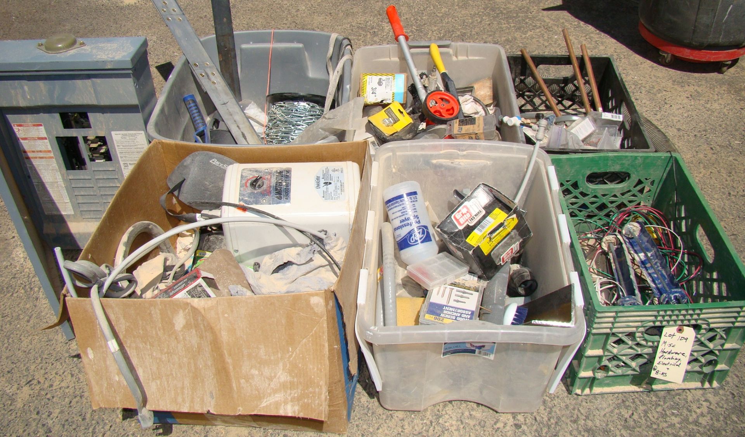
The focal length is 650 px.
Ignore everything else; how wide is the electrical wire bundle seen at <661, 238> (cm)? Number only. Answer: 28
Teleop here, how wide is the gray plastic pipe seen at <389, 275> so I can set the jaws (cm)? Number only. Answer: 2
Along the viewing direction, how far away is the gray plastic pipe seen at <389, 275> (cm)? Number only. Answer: 123
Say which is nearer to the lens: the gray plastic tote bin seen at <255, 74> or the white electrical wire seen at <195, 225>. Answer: white electrical wire
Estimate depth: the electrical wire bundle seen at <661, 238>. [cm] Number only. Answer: 144
